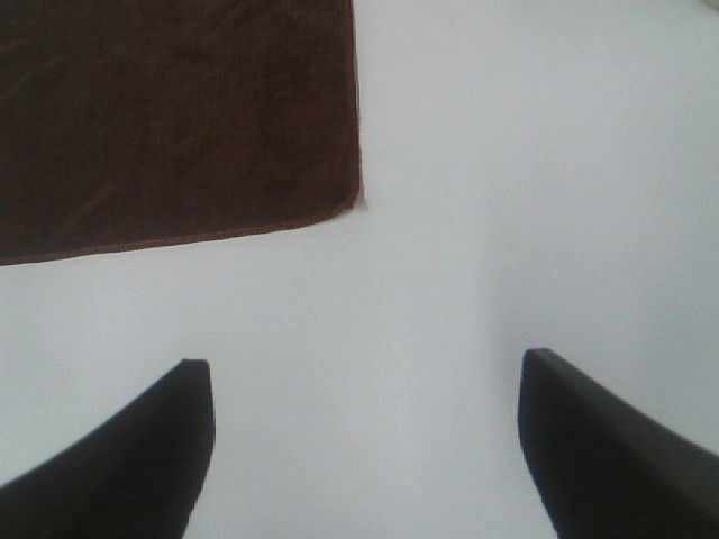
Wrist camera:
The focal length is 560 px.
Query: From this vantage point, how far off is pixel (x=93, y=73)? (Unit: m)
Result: 0.391 metres
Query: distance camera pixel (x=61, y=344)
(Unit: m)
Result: 0.362 metres
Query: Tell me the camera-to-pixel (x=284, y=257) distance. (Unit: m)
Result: 0.331 metres
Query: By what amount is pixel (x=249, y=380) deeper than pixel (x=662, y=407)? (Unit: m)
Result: 0.061 metres
